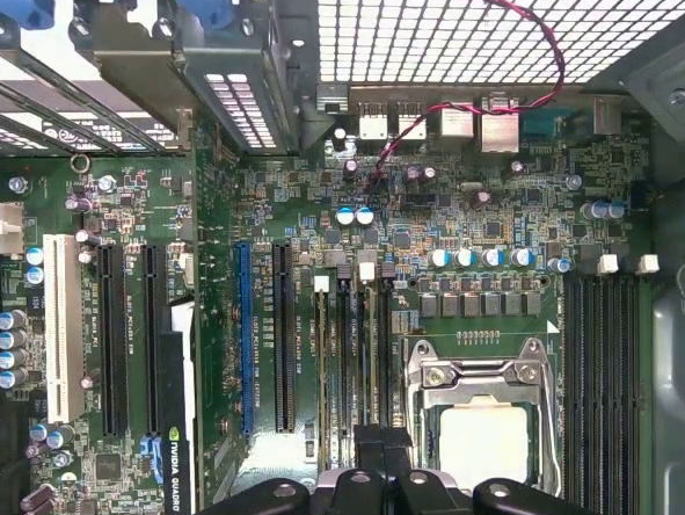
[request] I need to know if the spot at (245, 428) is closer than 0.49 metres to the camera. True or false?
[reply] true
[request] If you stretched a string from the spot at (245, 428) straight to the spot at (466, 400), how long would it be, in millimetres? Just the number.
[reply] 106
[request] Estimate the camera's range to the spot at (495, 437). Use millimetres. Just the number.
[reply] 218
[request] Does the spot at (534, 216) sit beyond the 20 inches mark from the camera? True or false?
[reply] false
